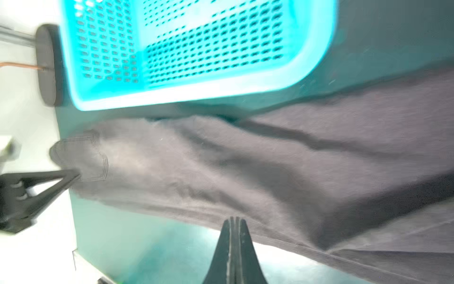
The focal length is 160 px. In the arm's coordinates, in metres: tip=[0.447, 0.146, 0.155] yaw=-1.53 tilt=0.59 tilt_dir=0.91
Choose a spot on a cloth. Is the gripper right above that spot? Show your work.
Cloth: at (307, 139)
Where the gripper would land: (275, 171)
Gap right in the picture ≈ 0.036 m
Gap up in the picture ≈ 0.042 m
Picture right, in the arm's axes = (cos(yaw), sin(yaw)) = (cos(-1.53), sin(-1.53)) = (0.041, -0.999)
Picture up, in the arm's axes = (-sin(yaw), cos(yaw)) = (0.999, 0.041)
Move = gap right × picture right + gap up × picture up = 0.036 × (0.041, -0.999) + 0.042 × (0.999, 0.041) = (0.043, -0.034) m
Target = tip + move = (0.447, 0.146) + (0.043, -0.034) = (0.490, 0.112) m
Distance to move = √(0.043² + (-0.034)²) = 0.055 m
Lined up (within 0.02 m)? 0.055 ≥ 0.02, so no
